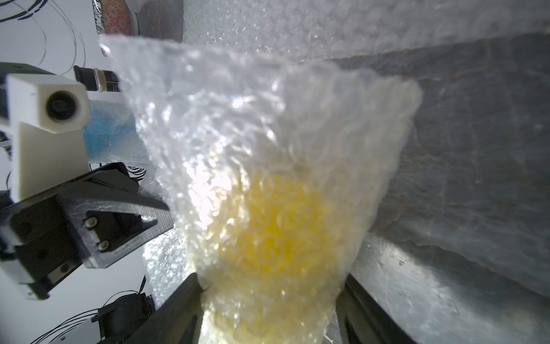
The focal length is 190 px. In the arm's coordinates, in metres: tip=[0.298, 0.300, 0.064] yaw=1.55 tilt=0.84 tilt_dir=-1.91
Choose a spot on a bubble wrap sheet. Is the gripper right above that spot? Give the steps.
Bubble wrap sheet: at (302, 30)
Spot straight below the gripper: (270, 281)
Gap right in the picture ≈ -0.026 m, ignoring height (the point only appears right of the landing spot because of the viewpoint)
Gap up in the picture ≈ 0.123 m
Picture right, in the arm's axes = (cos(yaw), sin(yaw)) = (cos(1.55), sin(1.55)) = (0.021, 1.000)
Picture up, in the arm's axes = (-sin(yaw), cos(yaw)) = (-1.000, 0.021)
Move = gap right * picture right + gap up * picture up = -0.026 * (0.021, 1.000) + 0.123 * (-1.000, 0.021) = (-0.124, -0.023) m
Target = tip + move = (0.298, 0.300) + (-0.124, -0.023) = (0.174, 0.277) m
Distance to move = sqrt((-0.124)^2 + (-0.023)^2) = 0.126 m
Lined up (within 0.02 m)? 0.126 >= 0.02, so no
